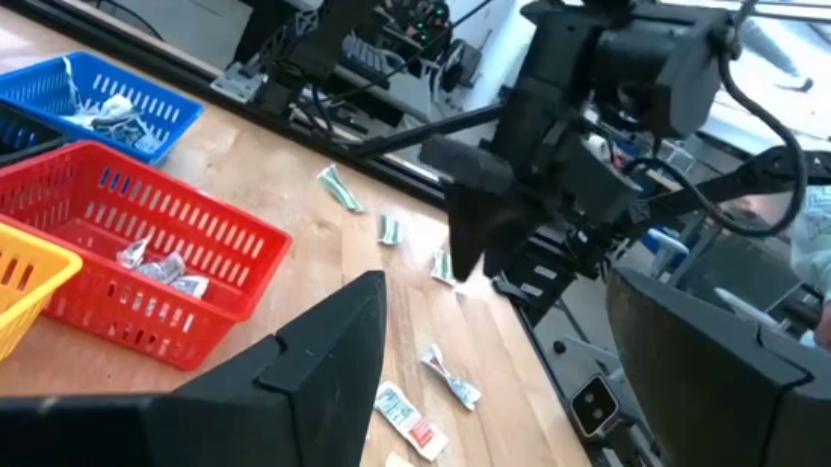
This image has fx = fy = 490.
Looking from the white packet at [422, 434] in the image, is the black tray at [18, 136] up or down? up
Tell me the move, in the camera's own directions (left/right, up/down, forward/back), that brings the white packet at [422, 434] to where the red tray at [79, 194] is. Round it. left 23 centimetres, up 17 centimetres and back 1 centimetre
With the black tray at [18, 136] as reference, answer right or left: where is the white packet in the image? right
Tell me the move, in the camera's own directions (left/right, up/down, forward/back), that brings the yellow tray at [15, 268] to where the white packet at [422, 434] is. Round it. right 19 centimetres, down 13 centimetres and forward 11 centimetres
